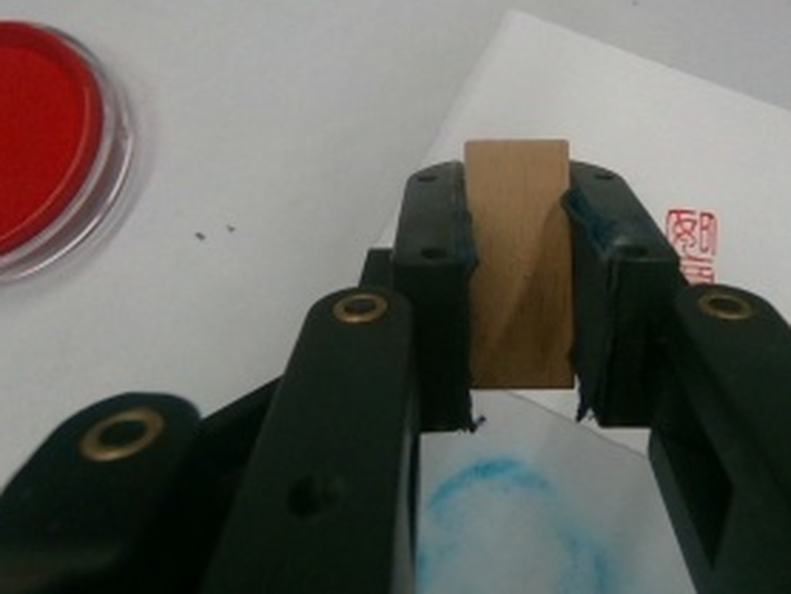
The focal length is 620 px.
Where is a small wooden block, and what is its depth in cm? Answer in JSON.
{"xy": [516, 171], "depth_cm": 10.1}
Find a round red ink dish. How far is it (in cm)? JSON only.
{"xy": [1, 132], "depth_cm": 17.5}
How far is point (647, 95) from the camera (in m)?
0.177
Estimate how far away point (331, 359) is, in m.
0.068
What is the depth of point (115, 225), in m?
0.179
